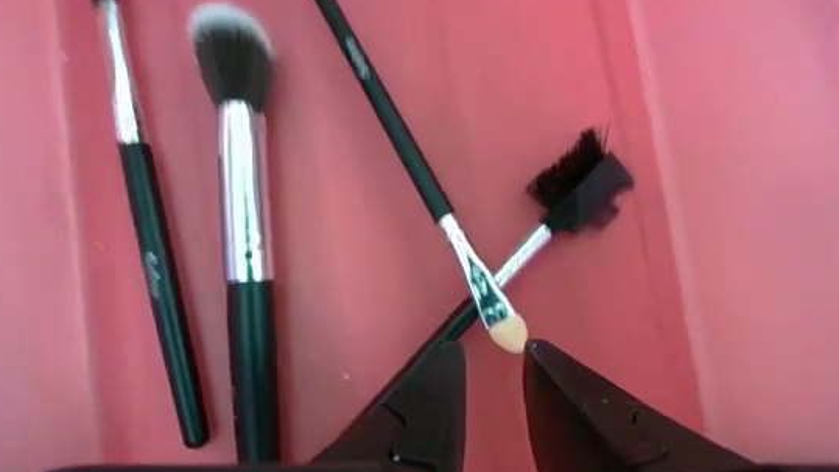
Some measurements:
Operator: Swiping on a touchscreen showing this image from the brush at 134,148 straight over to the thin paintbrush at 501,320, would the swipe go right or left?
Robot: right
Operator: Sweeping a vertical line from the image's left edge toward its right, would it reach the thin paintbrush at 501,320 before the brush at 134,148?
Robot: no
Operator: With y measured upward from the image's bottom edge, which of the thin paintbrush at 501,320 or the brush at 134,148 comes first when sorting by y ascending?
Robot: the thin paintbrush
